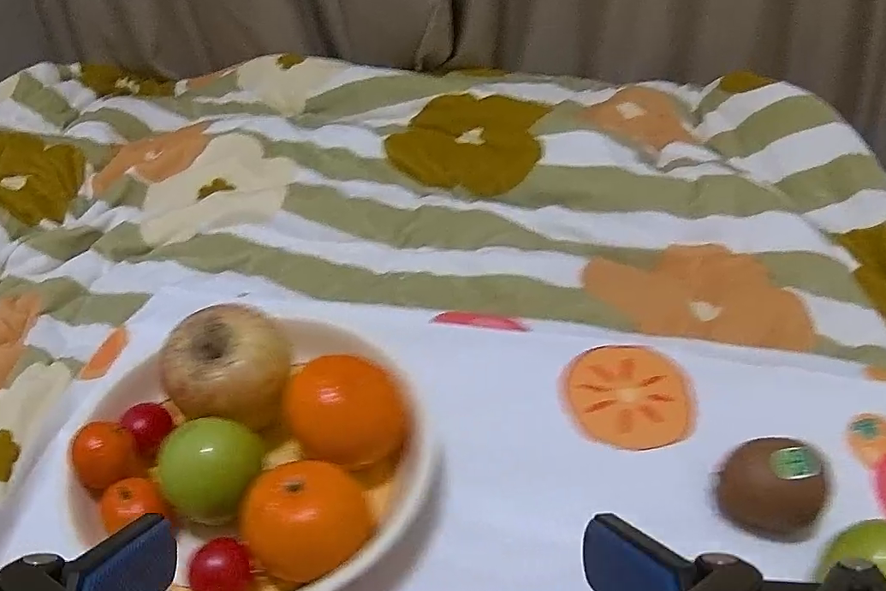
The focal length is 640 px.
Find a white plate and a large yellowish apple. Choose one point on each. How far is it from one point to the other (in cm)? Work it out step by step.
White plate: at (416, 493), depth ≈ 28.7 cm
Large yellowish apple: at (228, 365), depth ≈ 31.9 cm
Gap across the image ≈ 11.0 cm
Depth gap = 31.9 − 28.7 = 3.2 cm
Distance = √(gap across the image² + depth gap²) = √(11.0² + 3.2²) = 11.5 cm
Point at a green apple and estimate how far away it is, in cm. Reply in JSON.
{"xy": [211, 469], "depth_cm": 28.9}
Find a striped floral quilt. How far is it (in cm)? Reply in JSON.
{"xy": [365, 185], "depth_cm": 90.9}
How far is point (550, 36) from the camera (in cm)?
117.1
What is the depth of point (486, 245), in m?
0.787
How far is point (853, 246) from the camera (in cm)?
72.8
